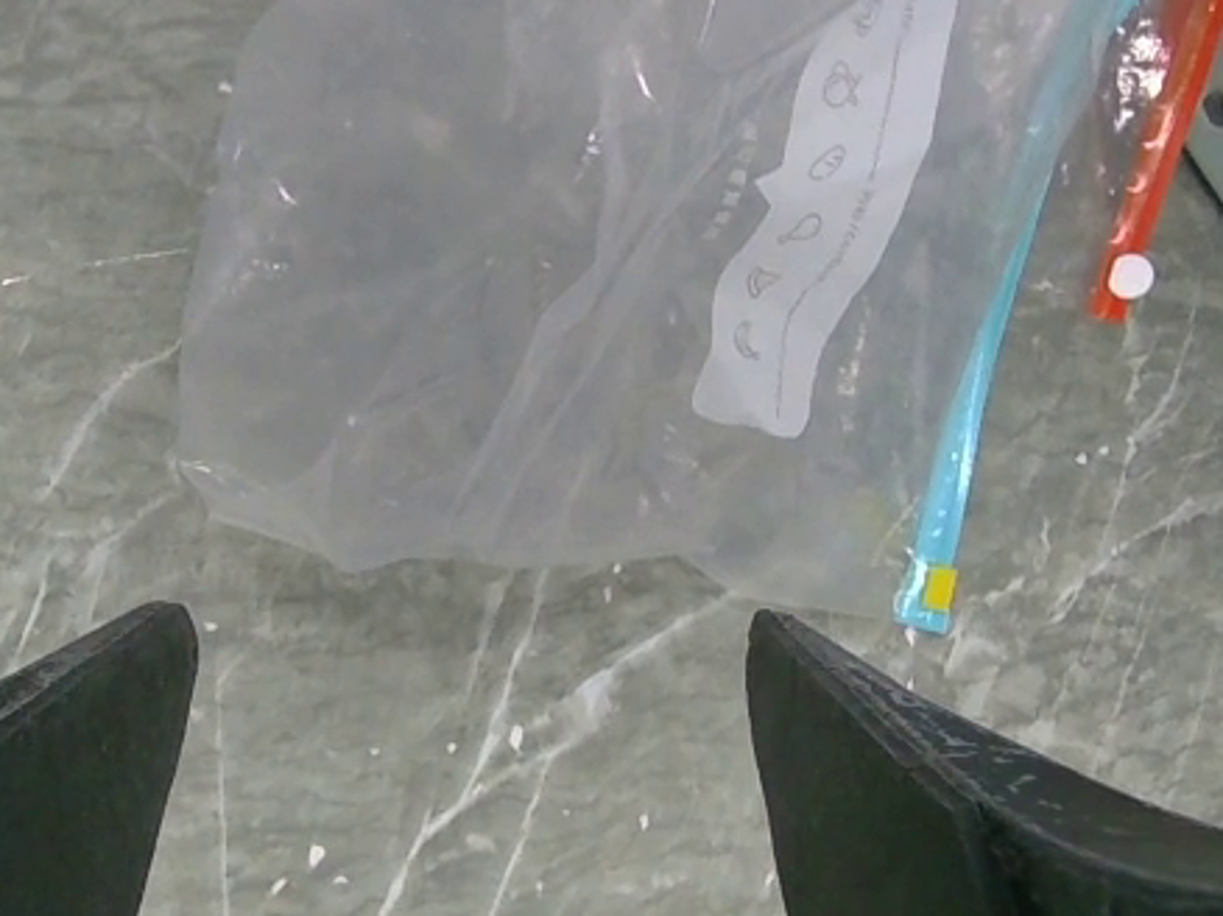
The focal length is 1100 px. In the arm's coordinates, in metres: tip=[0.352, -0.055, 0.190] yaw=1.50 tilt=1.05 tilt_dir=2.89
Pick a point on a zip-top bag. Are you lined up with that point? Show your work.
Zip-top bag: at (515, 358)
Where the gripper would land if it went straight down: (351, 657)
Error right in the image ~ 0.050 m
Error up in the image ~ 0.093 m
Image right, in the arm's axes = (cos(yaw), sin(yaw)) = (cos(1.50), sin(1.50)) = (0.071, 0.997)
Image up, in the arm's axes = (-sin(yaw), cos(yaw)) = (-0.997, 0.071)
Move = error right * image right + error up * image up = 0.050 * (0.071, 0.997) + 0.093 * (-0.997, 0.071) = (-0.089, 0.056) m
Target = tip + move = (0.352, -0.055) + (-0.089, 0.056) = (0.263, 0.001) m
Distance to move = sqrt((-0.089)**2 + 0.056**2) = 0.105 m
Lined up (within 0.02 m)? 0.105 >= 0.02, so no
